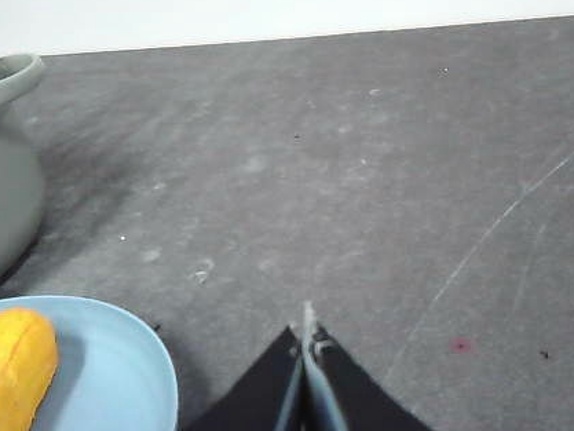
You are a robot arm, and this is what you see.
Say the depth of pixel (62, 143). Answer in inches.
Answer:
about 23.0 in
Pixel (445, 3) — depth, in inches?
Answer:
about 28.2 in
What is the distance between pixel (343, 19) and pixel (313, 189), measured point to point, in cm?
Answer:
about 37.8 cm
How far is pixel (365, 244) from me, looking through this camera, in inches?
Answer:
about 14.8 in
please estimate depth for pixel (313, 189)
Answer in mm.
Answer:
about 446 mm
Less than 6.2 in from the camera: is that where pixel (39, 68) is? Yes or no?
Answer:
no
